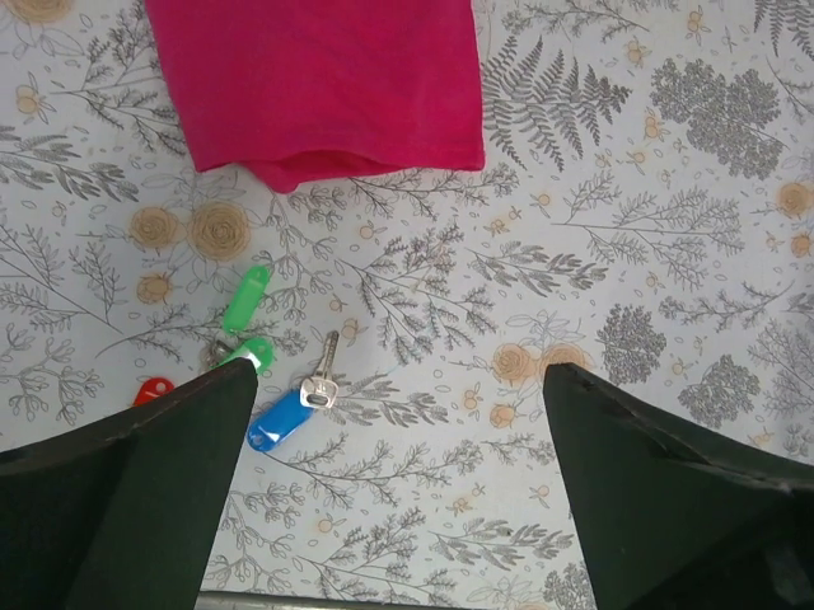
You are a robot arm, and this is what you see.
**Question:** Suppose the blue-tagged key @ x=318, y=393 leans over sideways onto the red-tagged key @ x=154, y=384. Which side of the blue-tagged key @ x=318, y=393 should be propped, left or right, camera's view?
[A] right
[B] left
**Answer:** [B] left

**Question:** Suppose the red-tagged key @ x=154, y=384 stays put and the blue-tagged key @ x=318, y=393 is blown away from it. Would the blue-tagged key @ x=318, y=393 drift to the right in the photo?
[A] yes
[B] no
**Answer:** [A] yes

